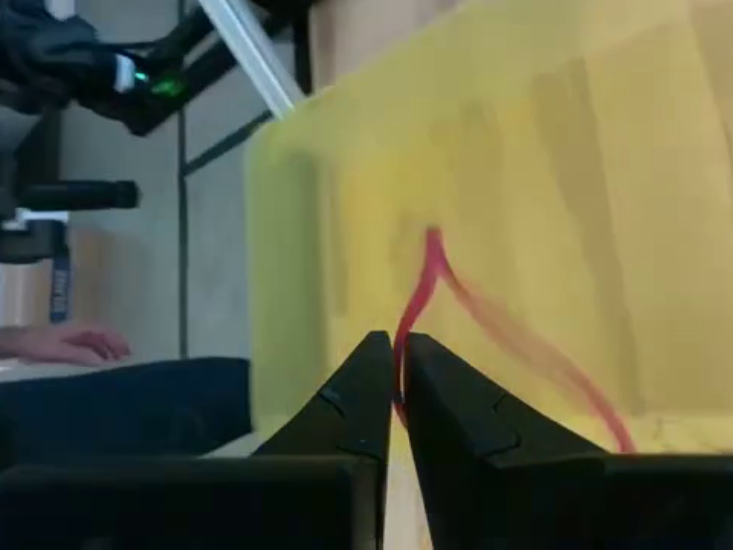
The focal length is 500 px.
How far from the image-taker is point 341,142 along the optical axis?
343 mm

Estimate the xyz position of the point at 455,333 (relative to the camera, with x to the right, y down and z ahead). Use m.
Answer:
(0.048, 0.032, 0.272)

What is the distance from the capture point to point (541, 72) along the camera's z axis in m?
0.254

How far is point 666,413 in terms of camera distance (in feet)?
0.668

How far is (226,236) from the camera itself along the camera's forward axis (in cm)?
184.4

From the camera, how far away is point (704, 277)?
199 millimetres

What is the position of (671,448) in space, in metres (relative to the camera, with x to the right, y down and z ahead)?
(0.123, 0.070, 0.201)

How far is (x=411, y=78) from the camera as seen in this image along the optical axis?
308mm

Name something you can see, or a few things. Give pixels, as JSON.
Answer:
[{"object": "red band", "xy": [420, 294]}]

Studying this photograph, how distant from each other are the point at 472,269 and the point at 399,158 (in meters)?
0.090

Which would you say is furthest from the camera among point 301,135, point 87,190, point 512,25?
point 87,190

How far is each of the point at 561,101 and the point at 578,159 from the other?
0.105 ft

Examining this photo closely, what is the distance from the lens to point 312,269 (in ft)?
1.132

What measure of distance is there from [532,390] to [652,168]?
11.3cm

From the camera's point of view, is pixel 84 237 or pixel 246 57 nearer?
pixel 246 57

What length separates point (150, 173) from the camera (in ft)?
7.736

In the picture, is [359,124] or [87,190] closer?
[359,124]

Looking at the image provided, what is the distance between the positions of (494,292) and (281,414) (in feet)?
0.557
